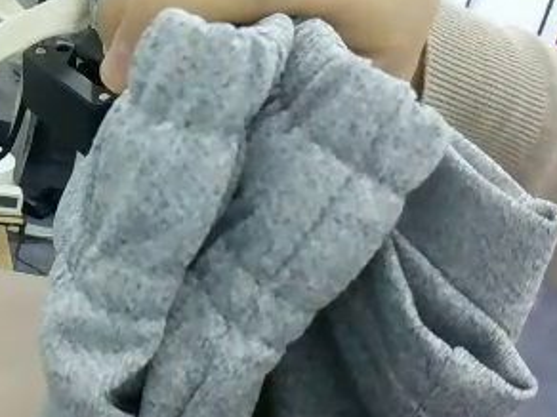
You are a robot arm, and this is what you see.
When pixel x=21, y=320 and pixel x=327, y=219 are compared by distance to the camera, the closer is pixel x=327, y=219.
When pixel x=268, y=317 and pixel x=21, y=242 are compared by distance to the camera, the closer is pixel x=268, y=317.
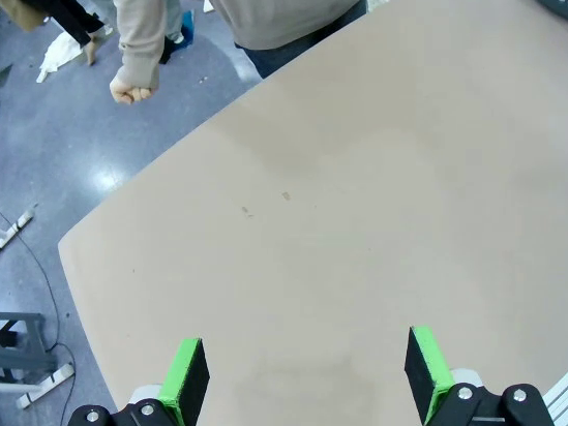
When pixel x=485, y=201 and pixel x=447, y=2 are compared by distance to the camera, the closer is pixel x=485, y=201.
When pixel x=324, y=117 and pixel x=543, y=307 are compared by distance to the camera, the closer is pixel x=543, y=307.
